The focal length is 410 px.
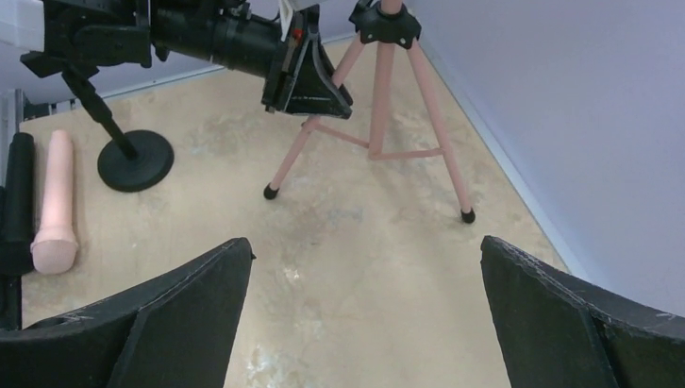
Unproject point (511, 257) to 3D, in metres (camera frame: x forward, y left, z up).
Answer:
(0.116, -0.049, -0.018)

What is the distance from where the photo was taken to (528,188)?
0.632 m

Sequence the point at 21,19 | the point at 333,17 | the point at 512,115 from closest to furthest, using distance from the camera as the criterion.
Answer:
the point at 21,19 < the point at 512,115 < the point at 333,17

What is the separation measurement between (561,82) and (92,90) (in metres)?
0.598

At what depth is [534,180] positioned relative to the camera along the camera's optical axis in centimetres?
62.6

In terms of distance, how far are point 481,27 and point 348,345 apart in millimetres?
526

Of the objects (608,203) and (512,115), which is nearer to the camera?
(608,203)

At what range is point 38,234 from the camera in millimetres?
551

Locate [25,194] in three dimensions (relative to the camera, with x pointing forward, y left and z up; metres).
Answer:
(0.599, 0.445, -0.001)

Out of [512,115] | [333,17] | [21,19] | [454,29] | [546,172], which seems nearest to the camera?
[21,19]

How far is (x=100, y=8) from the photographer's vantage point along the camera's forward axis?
334mm

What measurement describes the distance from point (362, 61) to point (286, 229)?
36.4 centimetres

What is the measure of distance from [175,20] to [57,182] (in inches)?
14.94

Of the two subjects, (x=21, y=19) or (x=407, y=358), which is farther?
(x=407, y=358)

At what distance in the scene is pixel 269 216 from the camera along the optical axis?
612 millimetres

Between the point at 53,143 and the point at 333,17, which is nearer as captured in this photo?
the point at 53,143

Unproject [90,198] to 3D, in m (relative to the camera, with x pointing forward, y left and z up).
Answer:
(0.628, 0.374, -0.007)

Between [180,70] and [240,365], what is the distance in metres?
0.538

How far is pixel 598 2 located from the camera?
0.437 metres

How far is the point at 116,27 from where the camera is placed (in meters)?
0.344

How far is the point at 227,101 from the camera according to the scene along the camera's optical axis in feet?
2.366

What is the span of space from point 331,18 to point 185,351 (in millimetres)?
805

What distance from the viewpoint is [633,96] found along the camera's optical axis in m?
0.428
